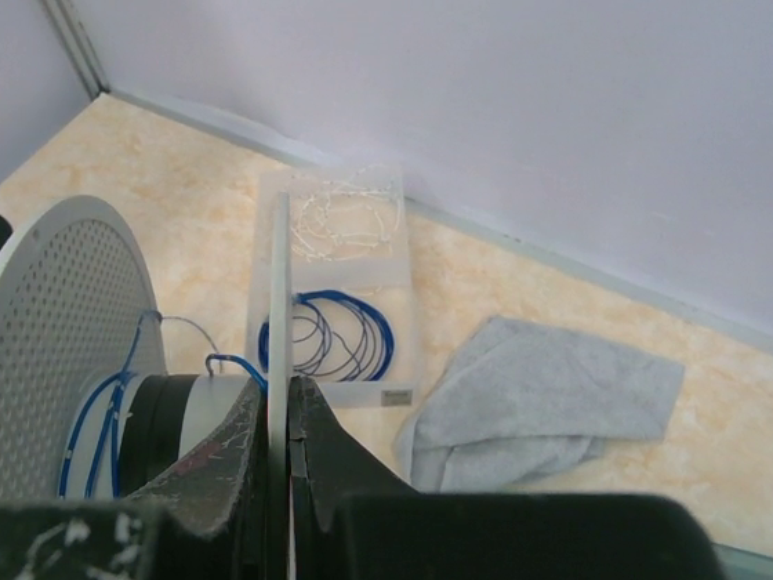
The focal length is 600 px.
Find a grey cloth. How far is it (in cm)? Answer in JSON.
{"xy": [544, 391], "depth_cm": 55.2}
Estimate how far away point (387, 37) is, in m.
0.610
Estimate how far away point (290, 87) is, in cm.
75.0
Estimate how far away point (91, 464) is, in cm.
17.0
